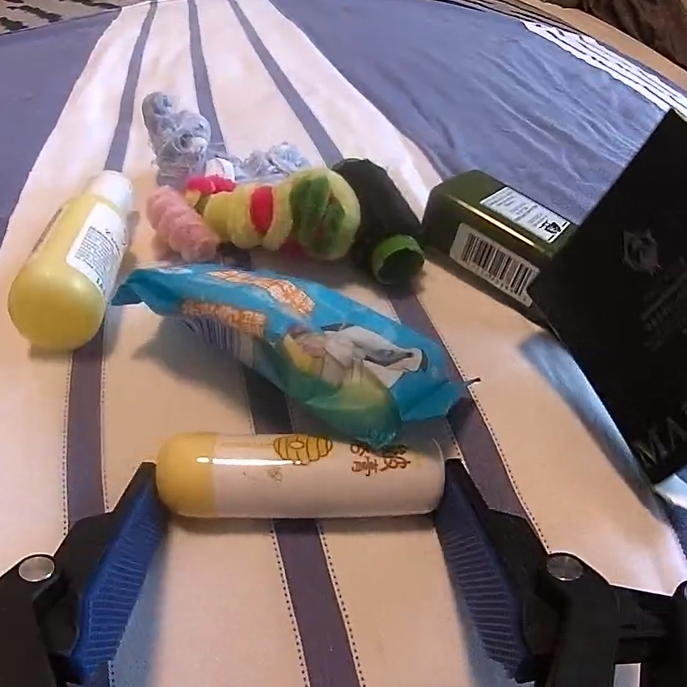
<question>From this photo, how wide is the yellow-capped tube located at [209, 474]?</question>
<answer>0.019 m</answer>
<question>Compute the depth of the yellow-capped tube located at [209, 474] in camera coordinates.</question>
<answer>Close to 0.105 m.</answer>
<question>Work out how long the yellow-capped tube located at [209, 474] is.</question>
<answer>Around 0.065 m long.</answer>
